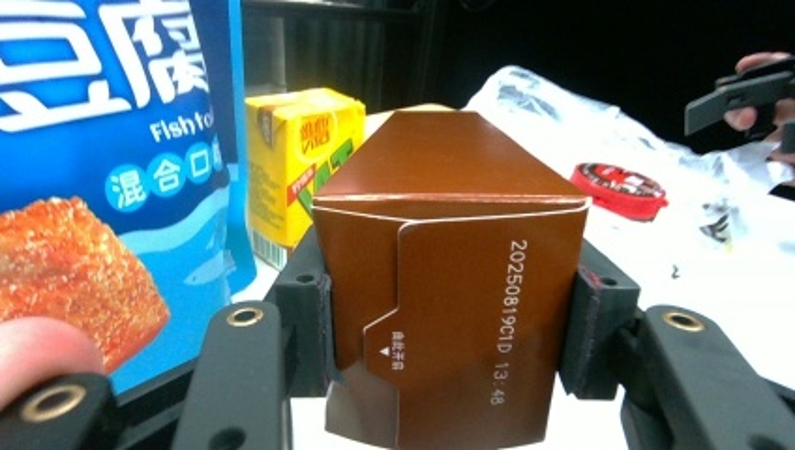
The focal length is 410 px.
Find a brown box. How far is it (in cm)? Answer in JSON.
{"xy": [450, 220], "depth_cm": 7.0}
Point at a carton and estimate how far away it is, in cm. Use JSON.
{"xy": [304, 126], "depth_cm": 22.8}
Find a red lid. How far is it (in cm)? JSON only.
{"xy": [621, 190], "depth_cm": 27.5}
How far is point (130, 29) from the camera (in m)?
0.14
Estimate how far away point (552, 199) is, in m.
0.07
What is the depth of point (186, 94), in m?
0.16
